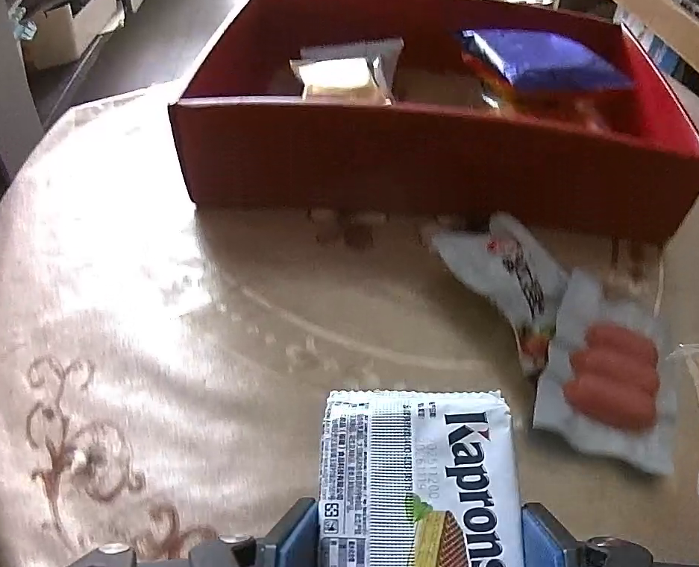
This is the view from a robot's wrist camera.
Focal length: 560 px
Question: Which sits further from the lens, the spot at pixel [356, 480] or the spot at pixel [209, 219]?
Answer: spot at pixel [209, 219]

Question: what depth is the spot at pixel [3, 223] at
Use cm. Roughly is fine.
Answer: 31

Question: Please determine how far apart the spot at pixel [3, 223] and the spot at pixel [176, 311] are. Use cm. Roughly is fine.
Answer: 16

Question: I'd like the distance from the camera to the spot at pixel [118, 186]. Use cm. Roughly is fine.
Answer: 32

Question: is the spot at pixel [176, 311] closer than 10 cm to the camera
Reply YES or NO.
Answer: NO

